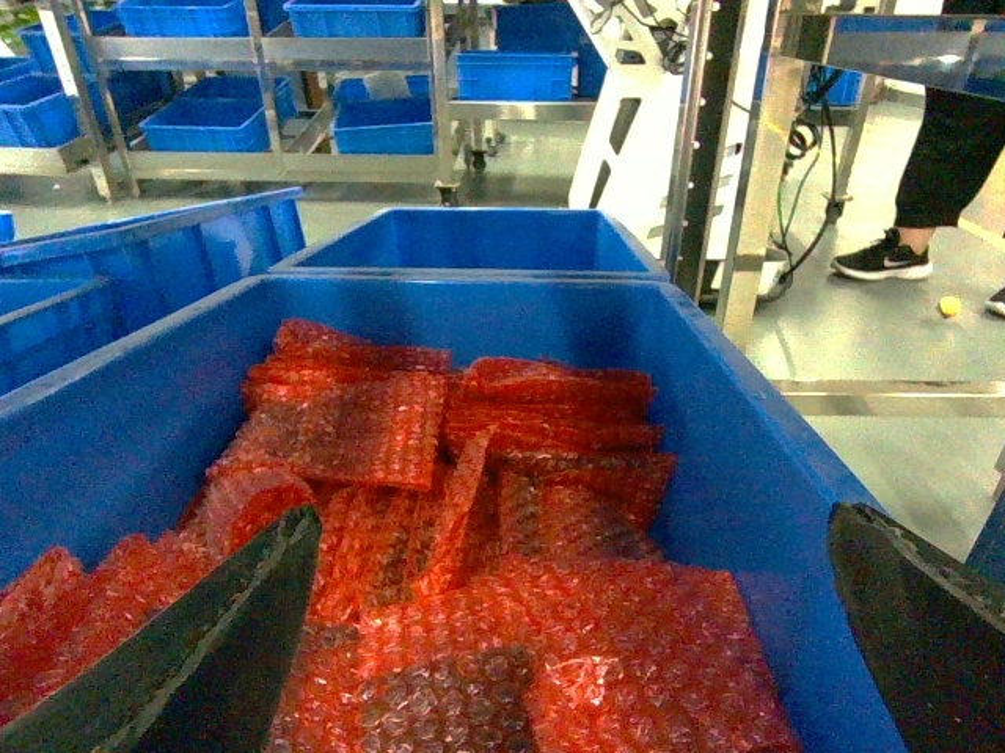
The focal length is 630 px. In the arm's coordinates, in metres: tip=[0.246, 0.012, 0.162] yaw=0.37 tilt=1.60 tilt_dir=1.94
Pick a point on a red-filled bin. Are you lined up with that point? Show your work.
Red-filled bin: at (473, 518)
Spot straight below the gripper: below the image
Offset right in the image ≈ -0.032 m
Offset up in the image ≈ 0.181 m
Image right, in the arm's axes = (cos(yaw), sin(yaw)) = (cos(0.37), sin(0.37)) = (0.932, 0.362)
Image up, in the arm's axes = (-sin(yaw), cos(yaw)) = (-0.362, 0.932)
Move = offset right × image right + offset up × image up = -0.032 × (0.932, 0.362) + 0.181 × (-0.362, 0.932) = (-0.095, 0.157) m
New position = tip + move = (0.246, 0.012) + (-0.095, 0.157) = (0.151, 0.169) m
Length of the move = √((-0.095)² + 0.157²) = 0.184 m
Lined up (within 0.02 m)? 0.184 ≥ 0.02, so no
